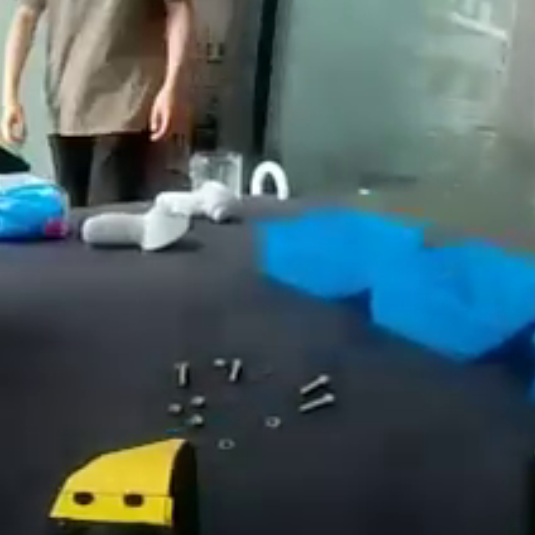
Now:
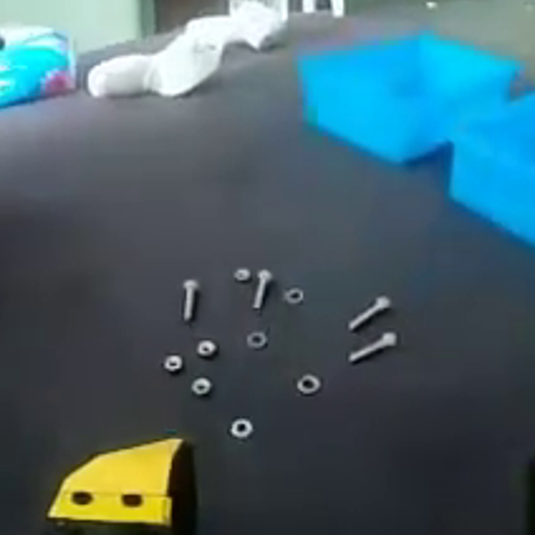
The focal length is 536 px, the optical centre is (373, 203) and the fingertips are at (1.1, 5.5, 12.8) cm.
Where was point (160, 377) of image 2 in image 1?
[163, 416]
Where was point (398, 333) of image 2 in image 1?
[336, 395]
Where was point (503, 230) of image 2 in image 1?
[412, 341]
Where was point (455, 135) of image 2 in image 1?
[373, 277]
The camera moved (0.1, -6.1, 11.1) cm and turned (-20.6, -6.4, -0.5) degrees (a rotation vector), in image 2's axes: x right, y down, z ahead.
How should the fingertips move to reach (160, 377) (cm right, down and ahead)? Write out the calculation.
Match in image 1: (163, 416)
Lens distortion: too large to triangulate
Estimated depth ≈ 22.1 cm
Right of the camera ≈ -9.7 cm
Down from the camera ≈ 7.9 cm
Offset = (right, down, depth) - fingertips = (-9.7, 7.9, 22.1) - (1.1, 5.5, 12.8) = (-10.8, 2.4, 9.3) cm
Between the fingers? no
